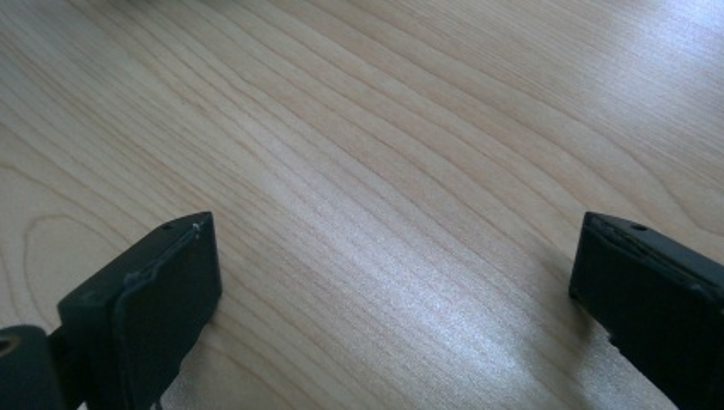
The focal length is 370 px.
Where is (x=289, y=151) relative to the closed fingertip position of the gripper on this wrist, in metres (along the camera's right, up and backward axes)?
(-0.032, 0.023, -0.006)

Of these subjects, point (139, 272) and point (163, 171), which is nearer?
point (139, 272)

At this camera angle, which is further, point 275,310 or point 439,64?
point 439,64

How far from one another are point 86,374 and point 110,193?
0.07 metres

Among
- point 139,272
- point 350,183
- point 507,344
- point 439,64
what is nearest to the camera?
point 139,272

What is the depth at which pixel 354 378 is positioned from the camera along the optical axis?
0.09 meters

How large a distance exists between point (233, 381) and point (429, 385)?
0.05 meters

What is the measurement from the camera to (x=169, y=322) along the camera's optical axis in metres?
0.07

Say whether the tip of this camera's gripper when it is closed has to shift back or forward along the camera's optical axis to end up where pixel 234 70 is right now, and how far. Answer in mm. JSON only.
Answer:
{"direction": "forward", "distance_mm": 22}

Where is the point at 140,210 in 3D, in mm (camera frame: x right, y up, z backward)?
(-65, -2, -109)

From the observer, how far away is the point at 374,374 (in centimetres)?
8.9

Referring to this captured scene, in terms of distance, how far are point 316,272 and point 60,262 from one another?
0.07 metres

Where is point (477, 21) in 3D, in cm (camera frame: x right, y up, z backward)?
(4.6, 7.2, -14.5)

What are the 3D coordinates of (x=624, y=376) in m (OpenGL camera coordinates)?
(0.063, -0.042, -0.089)

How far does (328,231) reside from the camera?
10.6 centimetres

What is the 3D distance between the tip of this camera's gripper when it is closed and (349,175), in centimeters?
2.0

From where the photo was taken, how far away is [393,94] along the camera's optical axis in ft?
0.42

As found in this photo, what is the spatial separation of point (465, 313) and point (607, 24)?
0.13 meters

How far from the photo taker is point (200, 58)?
137mm

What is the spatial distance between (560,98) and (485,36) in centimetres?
3.7

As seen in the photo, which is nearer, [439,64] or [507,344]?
[507,344]

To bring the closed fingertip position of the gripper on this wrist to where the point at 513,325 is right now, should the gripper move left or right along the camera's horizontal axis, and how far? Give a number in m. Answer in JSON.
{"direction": "right", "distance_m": 0.030}

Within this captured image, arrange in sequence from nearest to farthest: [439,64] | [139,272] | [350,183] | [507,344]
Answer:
1. [139,272]
2. [507,344]
3. [350,183]
4. [439,64]

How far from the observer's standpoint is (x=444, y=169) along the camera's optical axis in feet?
0.38

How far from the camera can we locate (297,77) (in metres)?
0.13

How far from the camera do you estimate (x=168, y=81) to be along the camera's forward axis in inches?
5.21

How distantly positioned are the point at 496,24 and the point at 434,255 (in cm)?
10.0
